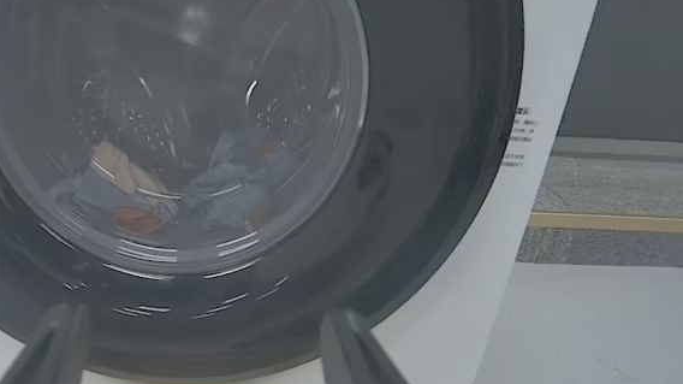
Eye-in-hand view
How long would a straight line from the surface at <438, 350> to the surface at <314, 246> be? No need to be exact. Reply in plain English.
The distance of the surface at <438, 350> from the surface at <314, 246> is about 173 mm.
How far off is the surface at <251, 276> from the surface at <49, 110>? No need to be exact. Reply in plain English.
The Euclidean distance from the surface at <49, 110> to the surface at <251, 276> measures 228 mm.
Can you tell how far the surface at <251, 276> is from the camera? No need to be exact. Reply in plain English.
Relative to the camera, the surface at <251, 276> sits at a depth of 504 mm.
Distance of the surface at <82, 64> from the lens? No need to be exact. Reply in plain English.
The distance between the lens and the surface at <82, 64> is 467 mm.
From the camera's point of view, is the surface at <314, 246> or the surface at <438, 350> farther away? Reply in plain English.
From the camera's viewpoint, the farther of the surface at <438, 350> and the surface at <314, 246> is the surface at <438, 350>.
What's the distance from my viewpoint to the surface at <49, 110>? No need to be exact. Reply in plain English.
The scene depth at the surface at <49, 110> is 477 mm.
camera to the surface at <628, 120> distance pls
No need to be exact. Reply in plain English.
The surface at <628, 120> lies at roughly 1619 mm from the camera.
